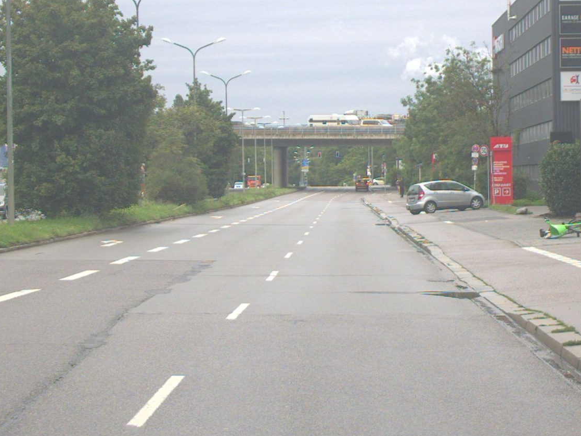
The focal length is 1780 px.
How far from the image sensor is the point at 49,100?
184 ft

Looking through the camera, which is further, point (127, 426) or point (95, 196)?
point (95, 196)

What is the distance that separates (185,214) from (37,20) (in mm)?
22385

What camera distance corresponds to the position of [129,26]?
189 feet

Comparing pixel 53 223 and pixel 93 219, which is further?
pixel 93 219

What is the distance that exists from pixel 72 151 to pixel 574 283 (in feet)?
107

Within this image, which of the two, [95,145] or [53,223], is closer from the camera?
[53,223]

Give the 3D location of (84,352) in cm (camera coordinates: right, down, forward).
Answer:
(-185, 120, 1610)

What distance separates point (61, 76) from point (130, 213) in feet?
26.3

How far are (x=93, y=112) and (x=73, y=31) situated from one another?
2651 mm

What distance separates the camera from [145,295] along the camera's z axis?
2471cm

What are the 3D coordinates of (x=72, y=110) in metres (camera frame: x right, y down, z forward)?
(-6.81, -3.33, 55.72)

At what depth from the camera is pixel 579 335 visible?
1676 centimetres

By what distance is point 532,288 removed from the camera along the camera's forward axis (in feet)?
83.9

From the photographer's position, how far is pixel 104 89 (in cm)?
5662

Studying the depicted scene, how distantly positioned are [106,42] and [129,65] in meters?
1.03

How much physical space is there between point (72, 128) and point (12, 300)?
33763 mm

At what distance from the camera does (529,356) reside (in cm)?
1579

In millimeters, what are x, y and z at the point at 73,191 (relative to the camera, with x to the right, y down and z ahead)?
(-6832, -841, 56118)

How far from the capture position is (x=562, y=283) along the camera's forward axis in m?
25.9

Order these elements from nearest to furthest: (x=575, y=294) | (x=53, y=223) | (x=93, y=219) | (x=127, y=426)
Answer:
1. (x=127, y=426)
2. (x=575, y=294)
3. (x=53, y=223)
4. (x=93, y=219)

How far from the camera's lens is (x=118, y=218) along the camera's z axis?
5618 cm

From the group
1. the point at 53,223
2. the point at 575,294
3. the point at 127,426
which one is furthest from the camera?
the point at 53,223
